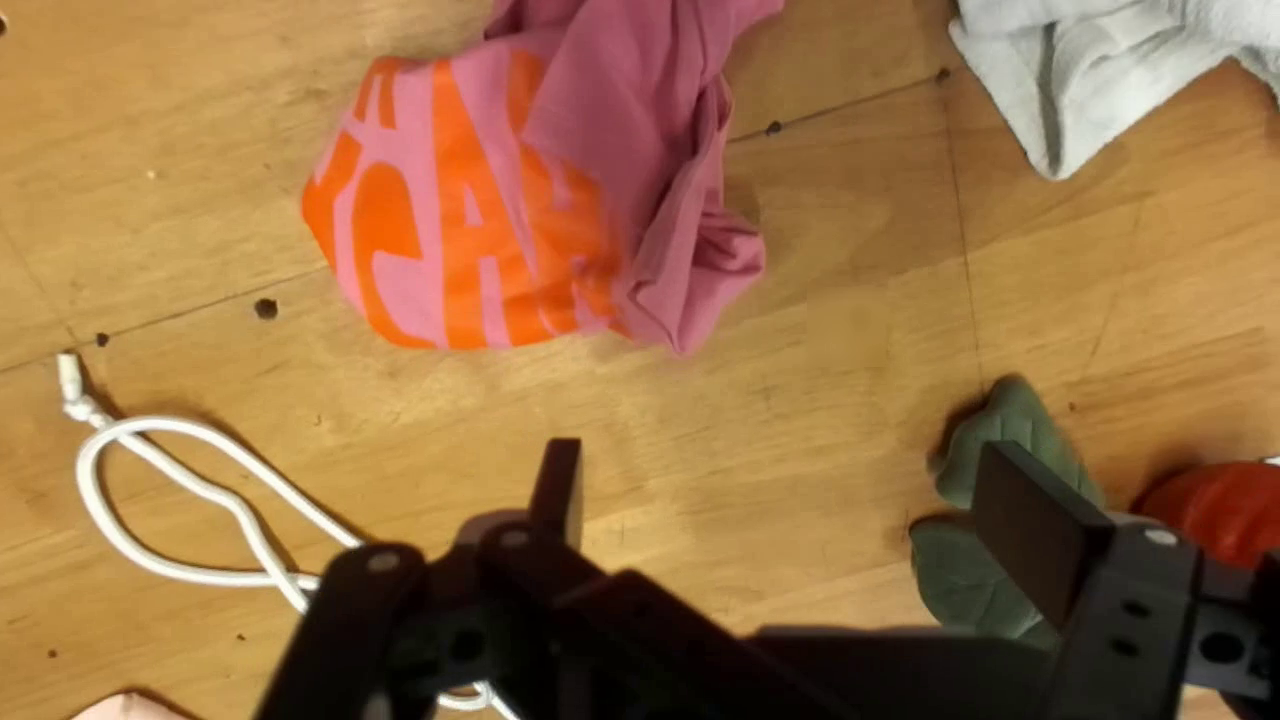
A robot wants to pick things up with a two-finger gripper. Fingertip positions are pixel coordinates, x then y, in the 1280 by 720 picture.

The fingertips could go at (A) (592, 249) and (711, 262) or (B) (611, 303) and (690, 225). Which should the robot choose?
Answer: A

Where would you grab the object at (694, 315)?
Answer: [[550, 272], [747, 268]]

